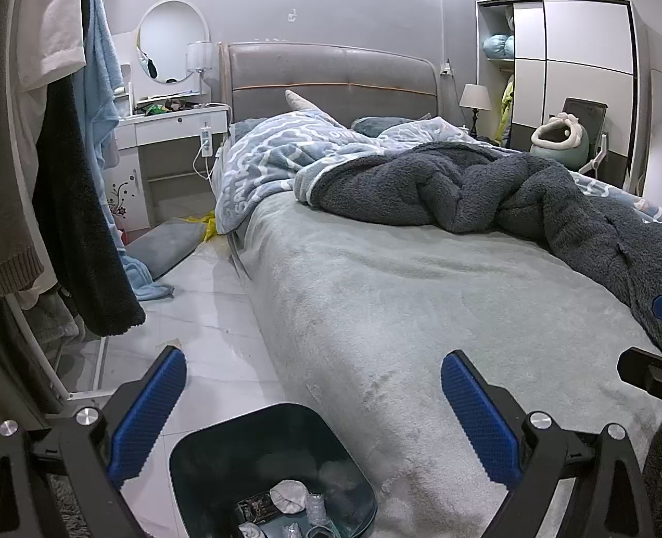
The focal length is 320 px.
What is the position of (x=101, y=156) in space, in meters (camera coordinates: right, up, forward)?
(-0.735, 0.359, 0.788)

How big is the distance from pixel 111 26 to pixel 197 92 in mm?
743

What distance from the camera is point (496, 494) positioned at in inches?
6.73

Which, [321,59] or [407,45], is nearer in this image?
[321,59]

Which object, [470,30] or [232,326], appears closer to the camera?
[232,326]

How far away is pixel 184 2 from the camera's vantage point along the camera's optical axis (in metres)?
1.219

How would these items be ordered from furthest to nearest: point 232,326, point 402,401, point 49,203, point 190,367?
point 232,326, point 190,367, point 49,203, point 402,401

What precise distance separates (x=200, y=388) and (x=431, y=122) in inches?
73.57

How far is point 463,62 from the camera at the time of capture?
212.8cm

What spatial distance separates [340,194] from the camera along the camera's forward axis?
0.603 m

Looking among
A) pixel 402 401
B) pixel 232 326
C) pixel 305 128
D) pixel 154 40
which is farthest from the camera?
pixel 154 40

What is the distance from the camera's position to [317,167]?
62.9cm

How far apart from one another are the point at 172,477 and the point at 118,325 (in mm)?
331

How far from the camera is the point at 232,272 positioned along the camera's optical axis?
128.6 centimetres

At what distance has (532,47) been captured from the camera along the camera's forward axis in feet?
5.505

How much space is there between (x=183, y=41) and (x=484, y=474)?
209.3 centimetres

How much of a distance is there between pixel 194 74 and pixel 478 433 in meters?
1.963

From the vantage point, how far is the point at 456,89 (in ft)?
7.145

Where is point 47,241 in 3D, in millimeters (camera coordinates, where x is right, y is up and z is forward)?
(-486, 43, 386)

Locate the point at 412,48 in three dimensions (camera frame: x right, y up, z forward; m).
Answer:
(0.637, 1.630, 1.917)

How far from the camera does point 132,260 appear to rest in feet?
3.754

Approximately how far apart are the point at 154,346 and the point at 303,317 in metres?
0.670

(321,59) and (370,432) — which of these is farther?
(321,59)
